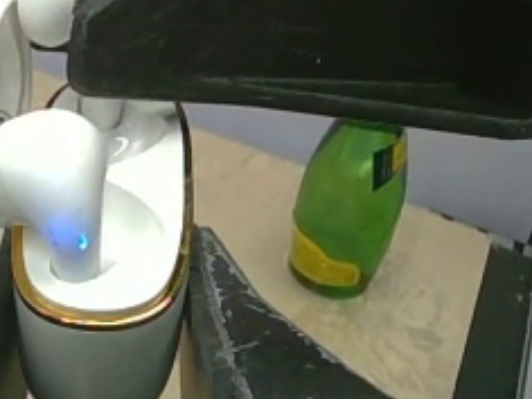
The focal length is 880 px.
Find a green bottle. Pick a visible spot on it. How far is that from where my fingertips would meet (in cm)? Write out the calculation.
Where the fingertips would meet: pixel (105, 251), depth: about 14.8 cm
Green bottle: pixel (352, 188), depth: about 55.5 cm
Ahead = object depth - fingertip depth = 55.5 - 14.8 = 40.7 cm
Right of the fingertips: about 13.4 cm
Down from the fingertips: about 2.7 cm
Total distance = sqrt(ahead^2 + right^2 + down^2) = sqrt(40.7^2 + 13.4^2 + 2.7^2) = 42.9 cm
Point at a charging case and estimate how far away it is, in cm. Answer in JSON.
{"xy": [98, 337], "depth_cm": 10.3}
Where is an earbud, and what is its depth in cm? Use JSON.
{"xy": [32, 172], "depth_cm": 10.2}
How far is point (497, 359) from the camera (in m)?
0.574
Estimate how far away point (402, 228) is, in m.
0.684
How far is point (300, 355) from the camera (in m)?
0.090
